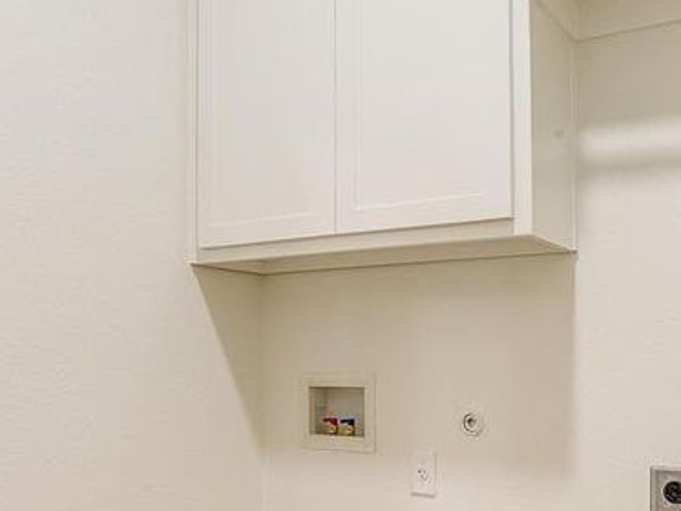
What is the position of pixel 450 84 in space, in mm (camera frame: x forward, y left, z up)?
(1786, -236, 355)

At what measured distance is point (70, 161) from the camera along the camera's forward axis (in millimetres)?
1880

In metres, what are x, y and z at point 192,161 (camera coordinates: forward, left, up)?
(2.20, 0.39, 0.24)

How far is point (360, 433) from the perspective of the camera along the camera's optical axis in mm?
2205

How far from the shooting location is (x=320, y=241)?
1.96m

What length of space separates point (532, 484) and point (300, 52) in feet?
3.87

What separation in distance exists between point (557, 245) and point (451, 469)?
25.2 inches

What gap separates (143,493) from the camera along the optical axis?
196cm

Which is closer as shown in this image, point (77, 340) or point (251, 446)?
point (77, 340)

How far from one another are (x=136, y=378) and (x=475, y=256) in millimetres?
885

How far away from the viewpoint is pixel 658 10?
1857 mm

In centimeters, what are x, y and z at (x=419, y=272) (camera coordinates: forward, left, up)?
(214, -21, -5)

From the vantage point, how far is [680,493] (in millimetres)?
1712

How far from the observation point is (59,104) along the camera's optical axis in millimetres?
1869

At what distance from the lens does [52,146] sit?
72.5 inches

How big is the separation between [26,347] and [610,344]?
1.29 metres

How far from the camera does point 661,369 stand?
5.80 feet

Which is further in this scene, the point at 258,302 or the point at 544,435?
the point at 258,302

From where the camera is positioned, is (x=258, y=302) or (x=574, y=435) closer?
(x=574, y=435)

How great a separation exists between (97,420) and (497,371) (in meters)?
0.97

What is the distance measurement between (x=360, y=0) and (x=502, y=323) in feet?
2.70
